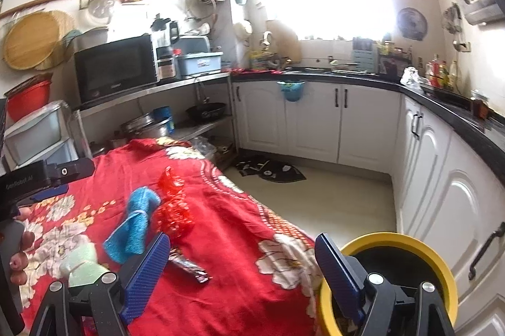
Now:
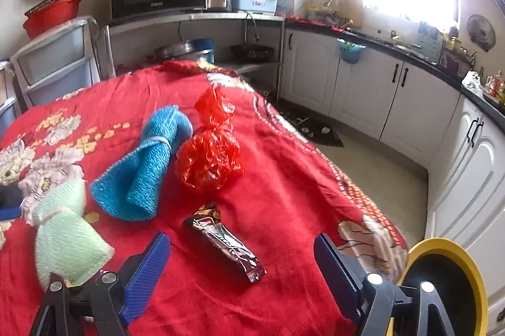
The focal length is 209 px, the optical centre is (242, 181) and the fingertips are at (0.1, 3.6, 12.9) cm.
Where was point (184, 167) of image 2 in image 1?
[157, 227]
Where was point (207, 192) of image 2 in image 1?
[172, 239]
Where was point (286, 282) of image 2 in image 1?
[224, 281]
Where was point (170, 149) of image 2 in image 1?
[146, 216]
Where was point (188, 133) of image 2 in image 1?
[156, 204]
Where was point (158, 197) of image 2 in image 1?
[144, 247]
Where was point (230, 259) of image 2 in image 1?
[189, 272]
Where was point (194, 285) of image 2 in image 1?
[171, 291]
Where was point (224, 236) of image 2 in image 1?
[185, 261]
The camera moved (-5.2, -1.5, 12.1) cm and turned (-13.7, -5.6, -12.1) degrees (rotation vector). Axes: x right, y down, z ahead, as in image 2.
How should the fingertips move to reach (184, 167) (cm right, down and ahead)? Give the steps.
Same point in image 1: (157, 227)
Lens distortion: small
Corrected for the turn = (157, 227) rotated by (13.7, 5.6, 12.1) degrees = (179, 160)
Parallax in y = 160 - 167 = -7 px, too small to triangulate
Estimated depth: about 18.4 cm
Right of the camera = (x - centre x) * depth / focal length = (184 - 242) * 18.4 / 209 = -5.1 cm
Down from the camera = (y - centre y) * depth / focal length = (167 - 181) * 18.4 / 209 = -1.2 cm
Offset = (right, down, depth) - fingertips = (-5.1, -1.2, 18.4) - (0.1, 3.6, 12.9) = (-5.2, -4.8, 5.5) cm
Between the fingers? no
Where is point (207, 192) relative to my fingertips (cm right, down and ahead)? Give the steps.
Same point in image 1: (172, 239)
Lens distortion: too large to triangulate
Estimated depth: about 18.9 cm
Right of the camera = (x - centre x) * depth / focal length = (207 - 242) * 18.9 / 209 = -3.2 cm
Down from the camera = (y - centre y) * depth / focal length = (192 - 181) * 18.9 / 209 = 1.0 cm
Offset = (right, down, depth) - fingertips = (-3.2, 1.0, 18.9) - (0.1, 3.6, 12.9) = (-3.3, -2.6, 6.0) cm
Between the fingers? no
